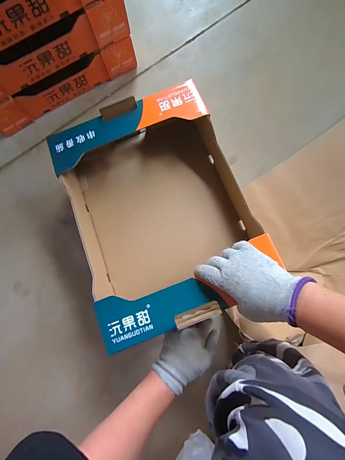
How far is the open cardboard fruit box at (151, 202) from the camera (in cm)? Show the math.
Endpoints: (118, 101), (199, 321)
Real size ≈ 42.5 cm
Size in pixels = √((199 - 118)² + (321 - 101)²) = 234 px
Focal length ≈ 250 px
Distance = focal length × real size / size in pixels = 250 × 42.5 / 234 = 45.4 cm
